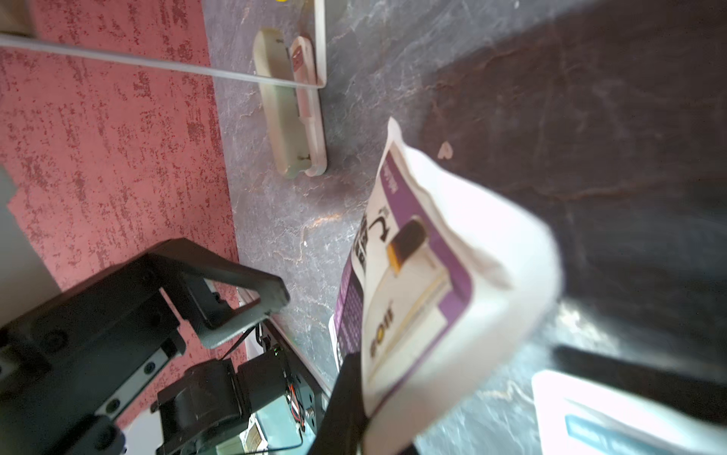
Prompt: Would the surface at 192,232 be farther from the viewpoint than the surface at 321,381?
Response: yes

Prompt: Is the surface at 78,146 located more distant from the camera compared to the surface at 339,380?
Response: yes

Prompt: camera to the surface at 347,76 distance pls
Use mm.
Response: Close to 182 mm.

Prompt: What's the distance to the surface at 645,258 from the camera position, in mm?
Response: Somewhere near 83 mm.

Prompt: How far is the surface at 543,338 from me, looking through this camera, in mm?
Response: I'd estimate 111 mm.

